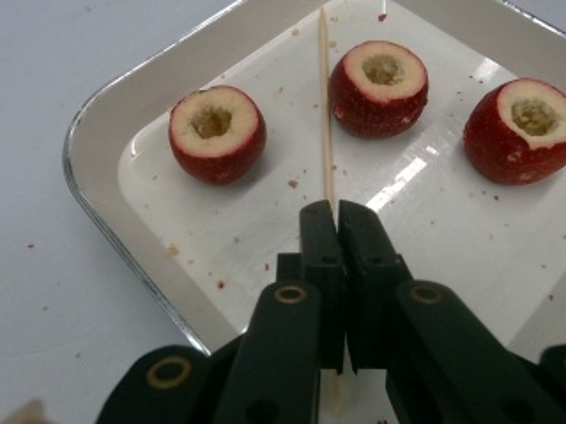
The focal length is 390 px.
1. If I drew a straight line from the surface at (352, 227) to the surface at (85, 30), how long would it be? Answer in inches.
5.9 inches
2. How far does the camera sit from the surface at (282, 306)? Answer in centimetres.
6.6 centimetres
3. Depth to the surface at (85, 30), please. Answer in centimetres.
16.5 centimetres
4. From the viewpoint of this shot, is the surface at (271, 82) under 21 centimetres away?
yes
